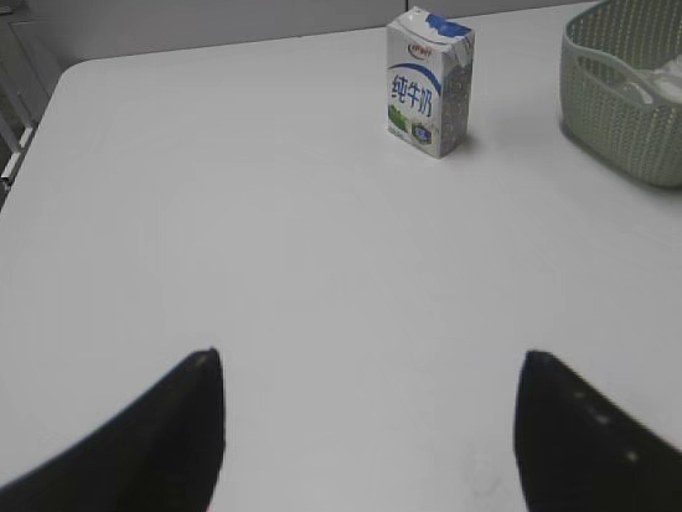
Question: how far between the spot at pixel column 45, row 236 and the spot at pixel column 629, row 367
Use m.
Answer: Estimated: 0.432 m.

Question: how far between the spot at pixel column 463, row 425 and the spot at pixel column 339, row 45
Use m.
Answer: Estimated: 0.448 m.

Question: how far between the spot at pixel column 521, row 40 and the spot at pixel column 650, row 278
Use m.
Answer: Estimated: 0.329 m.

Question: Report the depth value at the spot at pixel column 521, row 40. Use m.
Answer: Estimated at 0.630 m.

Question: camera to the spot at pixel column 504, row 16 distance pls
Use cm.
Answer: Close to 66.9 cm.

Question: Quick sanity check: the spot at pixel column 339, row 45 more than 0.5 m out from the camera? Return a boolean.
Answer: true

